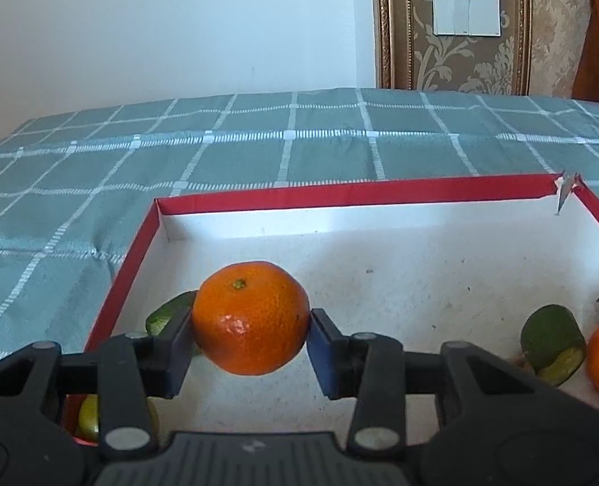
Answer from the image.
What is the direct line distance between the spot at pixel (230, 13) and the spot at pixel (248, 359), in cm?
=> 76.3 cm
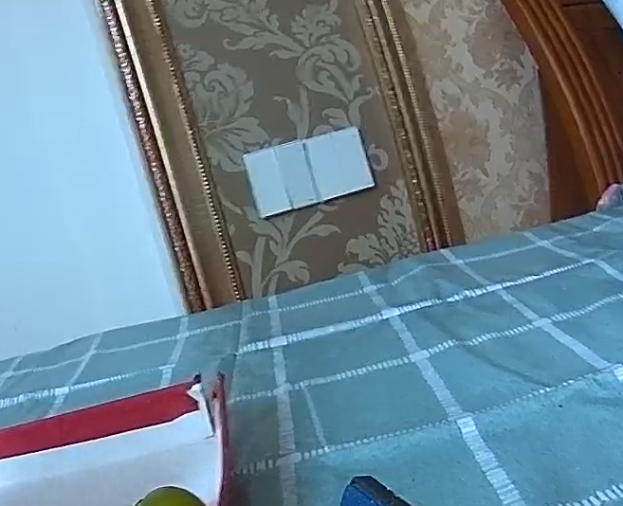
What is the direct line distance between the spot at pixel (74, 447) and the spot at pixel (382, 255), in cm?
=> 69.4 cm
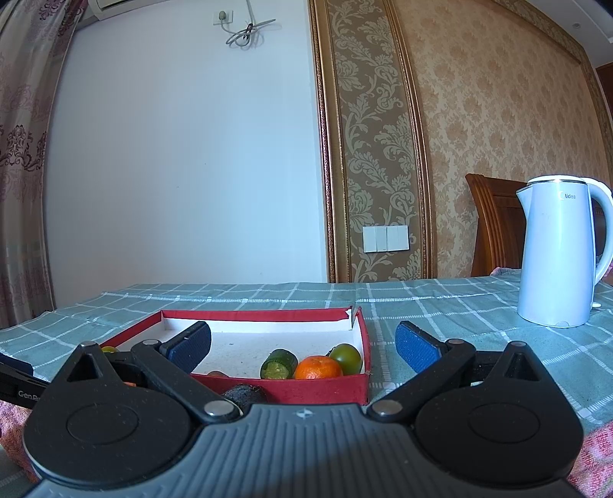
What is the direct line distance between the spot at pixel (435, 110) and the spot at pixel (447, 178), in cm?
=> 30.5 cm
